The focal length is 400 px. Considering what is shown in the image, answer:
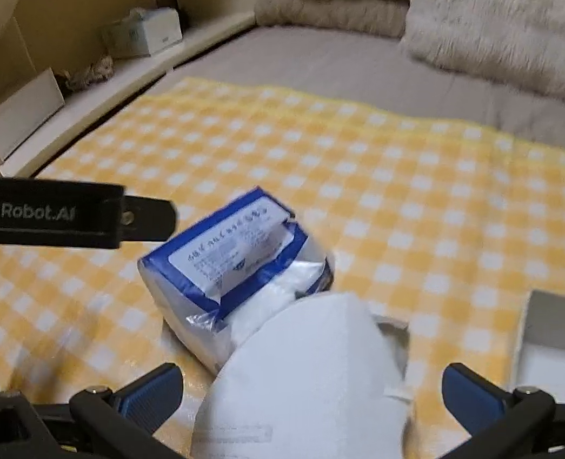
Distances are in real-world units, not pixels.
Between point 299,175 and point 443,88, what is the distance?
29.6 cm

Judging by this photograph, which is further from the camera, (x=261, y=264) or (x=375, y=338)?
(x=261, y=264)

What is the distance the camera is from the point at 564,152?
0.379 metres

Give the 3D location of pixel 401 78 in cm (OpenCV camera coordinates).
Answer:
(17.8, -23.5, 56.9)

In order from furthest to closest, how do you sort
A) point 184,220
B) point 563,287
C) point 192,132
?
point 192,132
point 184,220
point 563,287

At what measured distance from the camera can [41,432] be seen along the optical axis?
0.198ft

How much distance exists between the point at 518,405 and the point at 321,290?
0.216 metres

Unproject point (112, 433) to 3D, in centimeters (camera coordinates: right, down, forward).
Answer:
(-3.4, 3.8, 6.6)

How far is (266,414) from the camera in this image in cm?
19.1

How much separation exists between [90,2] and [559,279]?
3.079ft

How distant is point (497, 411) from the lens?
3.21 inches

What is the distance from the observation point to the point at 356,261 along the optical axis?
0.314 metres

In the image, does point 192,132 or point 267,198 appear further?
point 192,132

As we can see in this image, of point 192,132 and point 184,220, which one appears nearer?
point 184,220

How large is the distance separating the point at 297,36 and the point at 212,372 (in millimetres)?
703

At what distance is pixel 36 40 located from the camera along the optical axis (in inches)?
23.82

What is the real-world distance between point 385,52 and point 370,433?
65.7cm

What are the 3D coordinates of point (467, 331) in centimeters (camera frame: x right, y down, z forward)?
(12.6, 6.8, 24.8)

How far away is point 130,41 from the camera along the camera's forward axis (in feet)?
2.325

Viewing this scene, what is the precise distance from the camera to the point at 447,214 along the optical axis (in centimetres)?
33.7

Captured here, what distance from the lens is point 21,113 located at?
51.5 centimetres

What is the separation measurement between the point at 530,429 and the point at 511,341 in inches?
8.01

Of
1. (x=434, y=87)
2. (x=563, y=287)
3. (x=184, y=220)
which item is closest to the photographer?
(x=563, y=287)
